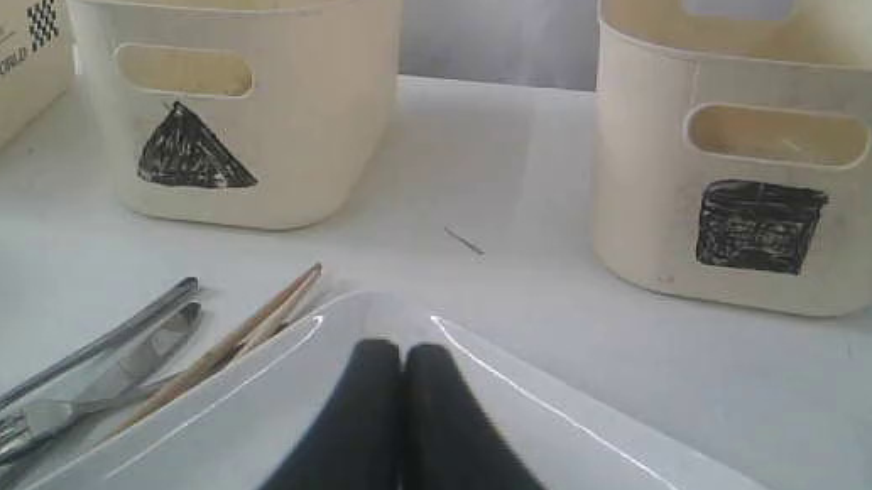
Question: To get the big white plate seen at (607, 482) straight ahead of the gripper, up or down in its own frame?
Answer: down

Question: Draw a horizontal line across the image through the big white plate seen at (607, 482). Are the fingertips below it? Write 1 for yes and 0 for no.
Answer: 0

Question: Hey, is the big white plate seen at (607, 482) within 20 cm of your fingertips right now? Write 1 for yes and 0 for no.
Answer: 0

